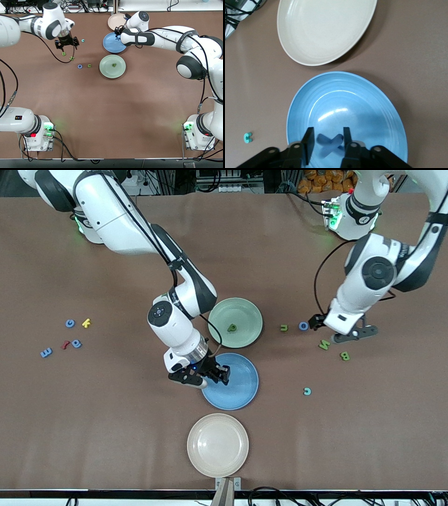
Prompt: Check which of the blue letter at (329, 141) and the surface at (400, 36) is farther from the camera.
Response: The surface at (400, 36)

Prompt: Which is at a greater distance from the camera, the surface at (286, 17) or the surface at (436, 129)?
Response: The surface at (286, 17)

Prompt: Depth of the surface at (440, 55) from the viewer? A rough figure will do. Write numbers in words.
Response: Seventeen centimetres

